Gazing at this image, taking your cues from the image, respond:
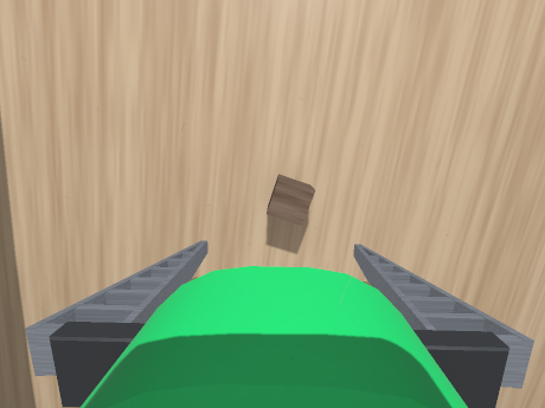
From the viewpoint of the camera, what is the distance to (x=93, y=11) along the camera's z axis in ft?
0.471

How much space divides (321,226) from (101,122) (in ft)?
0.476

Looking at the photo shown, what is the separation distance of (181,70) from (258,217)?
95 mm

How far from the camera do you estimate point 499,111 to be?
150 mm

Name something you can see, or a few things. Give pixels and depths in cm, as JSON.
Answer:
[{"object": "cube", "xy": [290, 200], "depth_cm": 14.2}]

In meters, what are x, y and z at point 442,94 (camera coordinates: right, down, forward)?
(0.098, -0.064, 0.148)

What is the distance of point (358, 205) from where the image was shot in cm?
16.4

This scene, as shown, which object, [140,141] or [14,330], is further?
[14,330]

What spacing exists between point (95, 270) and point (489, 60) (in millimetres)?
271

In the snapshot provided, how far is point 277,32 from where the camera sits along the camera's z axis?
14.4 centimetres

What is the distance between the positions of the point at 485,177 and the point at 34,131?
0.889 ft

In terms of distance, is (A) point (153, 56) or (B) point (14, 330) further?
(B) point (14, 330)

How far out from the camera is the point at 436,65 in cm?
14.5

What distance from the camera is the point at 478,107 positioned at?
5.89 inches

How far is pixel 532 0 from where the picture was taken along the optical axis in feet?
0.451

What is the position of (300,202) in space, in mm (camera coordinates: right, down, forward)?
(15, -1, 142)

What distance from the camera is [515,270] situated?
0.561 feet

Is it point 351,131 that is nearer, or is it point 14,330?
point 351,131
